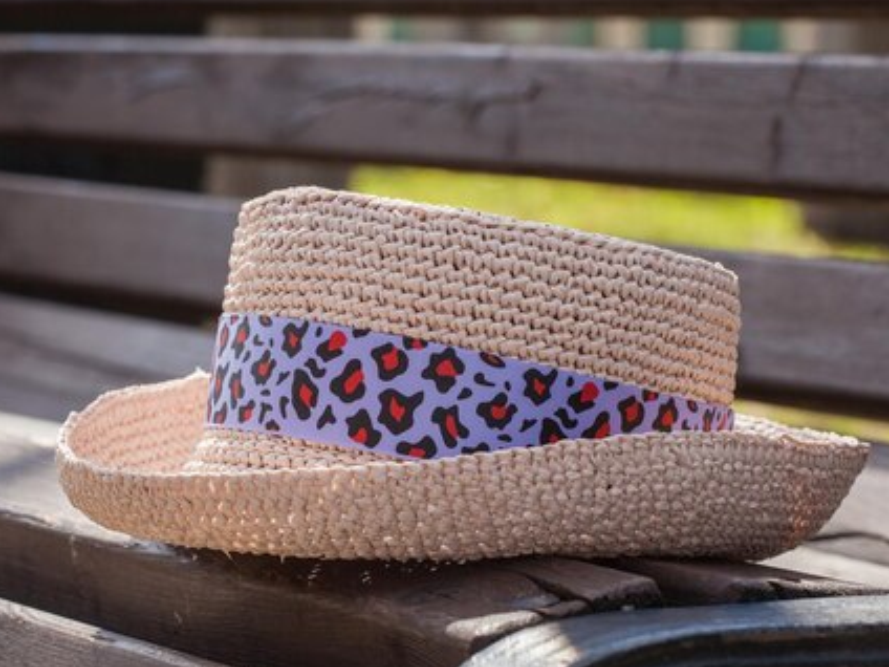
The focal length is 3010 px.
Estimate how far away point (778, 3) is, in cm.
150.6
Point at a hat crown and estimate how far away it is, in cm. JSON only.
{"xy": [479, 296], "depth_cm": 106.6}
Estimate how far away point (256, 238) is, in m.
1.12
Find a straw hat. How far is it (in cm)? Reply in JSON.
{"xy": [453, 403], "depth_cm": 106.5}
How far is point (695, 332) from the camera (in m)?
1.10
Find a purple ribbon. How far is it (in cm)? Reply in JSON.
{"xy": [418, 395], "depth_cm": 106.7}
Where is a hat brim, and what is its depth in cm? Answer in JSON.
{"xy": [460, 491], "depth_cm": 102.0}
